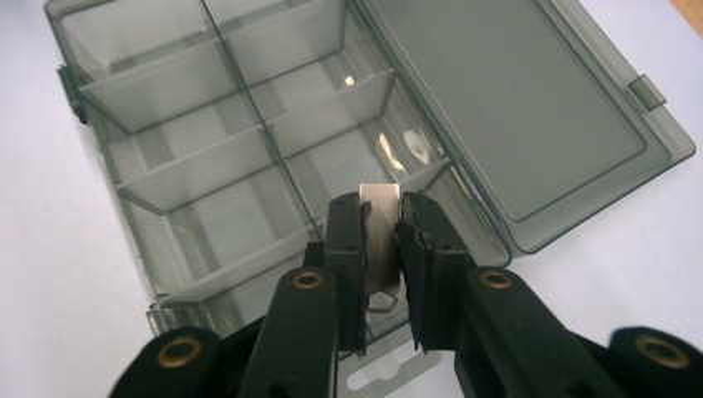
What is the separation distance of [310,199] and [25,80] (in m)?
0.17

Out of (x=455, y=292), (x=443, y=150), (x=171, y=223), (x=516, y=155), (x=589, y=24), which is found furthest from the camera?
(x=589, y=24)

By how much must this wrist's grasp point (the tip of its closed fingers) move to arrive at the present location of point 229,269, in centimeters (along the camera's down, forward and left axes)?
(2.0, 2.1, 5.4)

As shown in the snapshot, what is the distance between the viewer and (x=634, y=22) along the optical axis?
0.23 metres

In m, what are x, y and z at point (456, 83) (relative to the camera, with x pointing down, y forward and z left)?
(-0.067, 0.211, -0.062)

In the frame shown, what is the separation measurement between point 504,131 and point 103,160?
7.76 inches

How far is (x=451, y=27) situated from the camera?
0.22 meters

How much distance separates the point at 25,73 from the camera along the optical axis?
0.20 m

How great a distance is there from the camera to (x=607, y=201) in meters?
0.20

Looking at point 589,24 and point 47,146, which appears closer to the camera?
point 47,146

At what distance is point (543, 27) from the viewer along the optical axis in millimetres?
226

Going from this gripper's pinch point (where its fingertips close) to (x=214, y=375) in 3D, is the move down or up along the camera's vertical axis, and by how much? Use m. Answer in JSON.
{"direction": "down", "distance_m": 0.020}

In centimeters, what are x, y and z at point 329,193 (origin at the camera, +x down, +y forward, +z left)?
(-0.3, 18.7, 1.1)

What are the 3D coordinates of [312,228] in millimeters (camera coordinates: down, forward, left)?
(12, 142, 15)

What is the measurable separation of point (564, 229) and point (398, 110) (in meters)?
0.11

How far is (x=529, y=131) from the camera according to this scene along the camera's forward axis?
0.672 feet

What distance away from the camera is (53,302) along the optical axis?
165mm

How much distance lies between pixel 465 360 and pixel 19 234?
0.21 meters

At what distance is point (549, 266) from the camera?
0.18 metres

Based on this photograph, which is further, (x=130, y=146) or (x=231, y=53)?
(x=130, y=146)

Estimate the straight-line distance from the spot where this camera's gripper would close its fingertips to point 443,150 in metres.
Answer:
0.06

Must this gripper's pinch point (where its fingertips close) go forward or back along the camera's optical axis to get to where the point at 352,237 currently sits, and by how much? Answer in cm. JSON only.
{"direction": "back", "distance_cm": 3.3}

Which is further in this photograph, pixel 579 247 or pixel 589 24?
pixel 589 24

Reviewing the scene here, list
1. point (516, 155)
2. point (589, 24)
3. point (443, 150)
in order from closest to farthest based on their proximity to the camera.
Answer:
1. point (443, 150)
2. point (516, 155)
3. point (589, 24)

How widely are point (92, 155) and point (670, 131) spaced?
323mm

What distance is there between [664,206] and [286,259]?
20.6 cm

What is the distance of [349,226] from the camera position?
0.279ft
